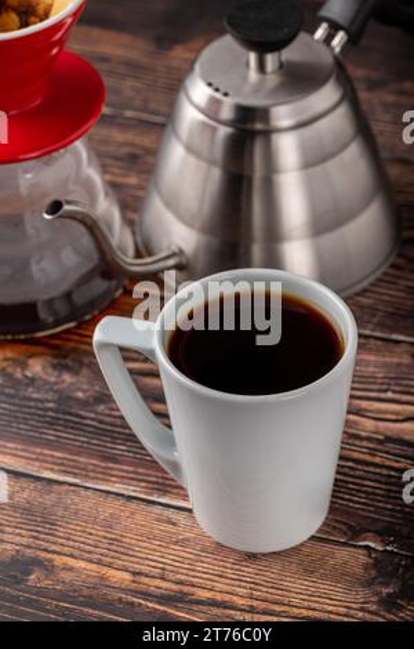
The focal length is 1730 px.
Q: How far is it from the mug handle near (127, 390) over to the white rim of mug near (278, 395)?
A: 9.9 centimetres.
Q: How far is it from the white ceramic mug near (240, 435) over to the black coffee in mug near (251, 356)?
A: 4.6 centimetres.
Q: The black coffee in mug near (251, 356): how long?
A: 7.9 centimetres.
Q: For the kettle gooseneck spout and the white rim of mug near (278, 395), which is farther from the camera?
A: The kettle gooseneck spout.
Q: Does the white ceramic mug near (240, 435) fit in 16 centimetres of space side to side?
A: Yes.
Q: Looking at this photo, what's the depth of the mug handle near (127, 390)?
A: 80.4 centimetres.
